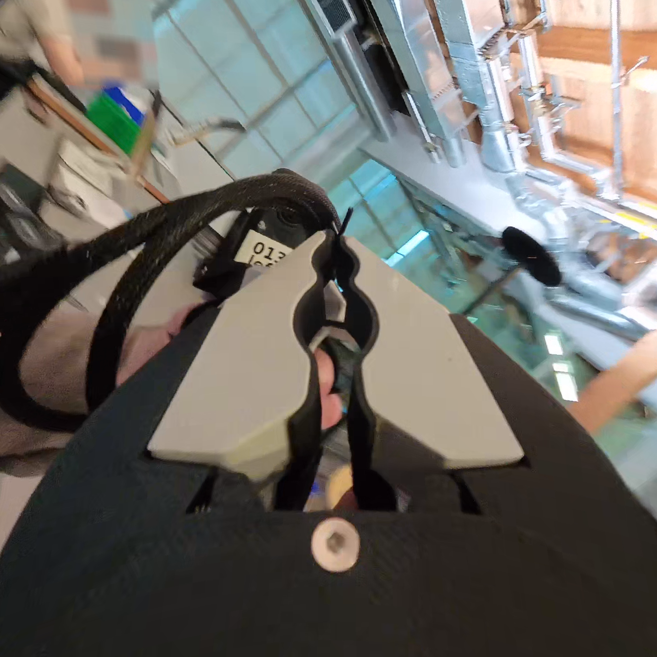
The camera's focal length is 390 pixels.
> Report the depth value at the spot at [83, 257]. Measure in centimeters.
10.5 cm.
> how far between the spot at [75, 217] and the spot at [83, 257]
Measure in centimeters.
114.3 cm.
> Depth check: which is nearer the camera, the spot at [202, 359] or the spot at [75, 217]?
The spot at [202, 359].
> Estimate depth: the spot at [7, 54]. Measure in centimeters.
160.3 cm.
